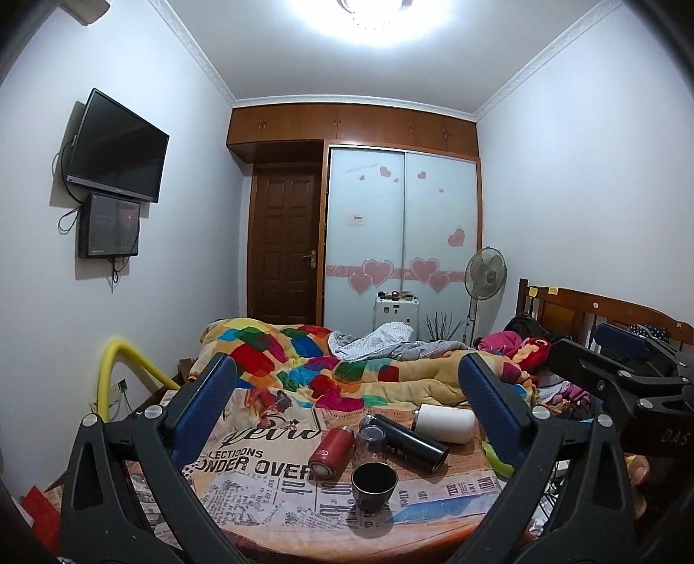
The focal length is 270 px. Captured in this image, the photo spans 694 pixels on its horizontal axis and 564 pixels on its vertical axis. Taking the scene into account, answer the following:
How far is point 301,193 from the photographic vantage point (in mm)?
2951

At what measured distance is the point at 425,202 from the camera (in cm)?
236.8

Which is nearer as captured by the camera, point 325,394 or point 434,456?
point 434,456

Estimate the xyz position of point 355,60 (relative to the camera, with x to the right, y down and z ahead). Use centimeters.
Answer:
(5.4, -175.3, 159.7)

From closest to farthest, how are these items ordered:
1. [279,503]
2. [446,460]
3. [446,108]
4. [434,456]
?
[279,503]
[434,456]
[446,460]
[446,108]

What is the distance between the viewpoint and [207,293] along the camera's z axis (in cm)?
220.0

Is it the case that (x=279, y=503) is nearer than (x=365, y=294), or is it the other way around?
(x=279, y=503)

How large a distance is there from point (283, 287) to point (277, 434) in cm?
258.1

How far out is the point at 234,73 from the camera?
164.1cm

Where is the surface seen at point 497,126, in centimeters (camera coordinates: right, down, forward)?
(137.1, -140.2, 187.1)

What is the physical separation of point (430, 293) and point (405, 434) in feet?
6.792

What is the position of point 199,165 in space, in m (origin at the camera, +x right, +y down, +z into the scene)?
(-1.230, -0.946, 1.818)

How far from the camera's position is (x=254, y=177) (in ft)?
9.581

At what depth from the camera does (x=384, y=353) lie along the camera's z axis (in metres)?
1.116

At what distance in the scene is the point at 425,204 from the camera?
2.370 meters

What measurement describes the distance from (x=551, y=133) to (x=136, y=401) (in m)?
3.115

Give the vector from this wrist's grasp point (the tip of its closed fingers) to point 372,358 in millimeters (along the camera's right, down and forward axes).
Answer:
(106, 306, 989)

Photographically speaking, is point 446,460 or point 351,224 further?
point 351,224

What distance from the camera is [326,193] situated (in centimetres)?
234.8

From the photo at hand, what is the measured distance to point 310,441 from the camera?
0.522 meters

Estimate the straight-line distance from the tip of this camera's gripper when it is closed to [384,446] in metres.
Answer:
0.433

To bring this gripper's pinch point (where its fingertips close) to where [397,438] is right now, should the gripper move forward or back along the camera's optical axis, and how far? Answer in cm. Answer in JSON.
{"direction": "forward", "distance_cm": 34.3}

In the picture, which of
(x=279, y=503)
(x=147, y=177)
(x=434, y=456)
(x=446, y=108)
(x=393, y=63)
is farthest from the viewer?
(x=446, y=108)

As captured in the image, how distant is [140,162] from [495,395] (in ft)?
5.400

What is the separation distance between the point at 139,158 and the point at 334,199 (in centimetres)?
169.6

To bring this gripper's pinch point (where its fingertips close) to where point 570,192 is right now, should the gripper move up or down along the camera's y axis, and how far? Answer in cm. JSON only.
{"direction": "up", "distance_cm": 56.2}

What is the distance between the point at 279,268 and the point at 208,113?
6.168 feet
